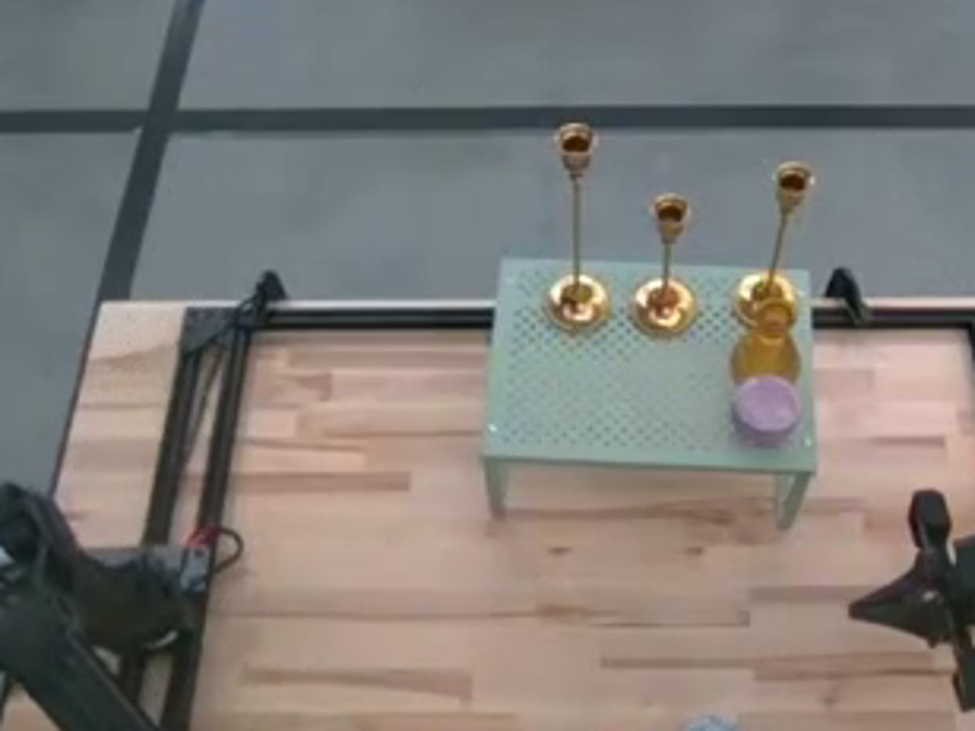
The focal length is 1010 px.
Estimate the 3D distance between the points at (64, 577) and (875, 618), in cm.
63.9
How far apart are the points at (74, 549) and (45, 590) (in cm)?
5.4
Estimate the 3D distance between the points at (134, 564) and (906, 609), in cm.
68.9
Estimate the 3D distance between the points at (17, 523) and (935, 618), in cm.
70.3
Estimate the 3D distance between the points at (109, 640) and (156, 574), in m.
0.075
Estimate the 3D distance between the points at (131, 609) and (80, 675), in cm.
27.0
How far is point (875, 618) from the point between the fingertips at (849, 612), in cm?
2.2
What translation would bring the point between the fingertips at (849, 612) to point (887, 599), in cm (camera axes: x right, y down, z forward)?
3.3, -1.2, -0.4
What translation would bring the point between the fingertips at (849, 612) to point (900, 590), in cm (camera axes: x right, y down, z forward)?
4.1, -2.1, -1.2
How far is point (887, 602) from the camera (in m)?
0.898
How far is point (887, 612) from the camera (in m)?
0.877
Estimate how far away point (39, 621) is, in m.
0.625
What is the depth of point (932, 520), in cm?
88.8
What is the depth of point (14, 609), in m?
0.628
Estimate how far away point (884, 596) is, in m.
0.884
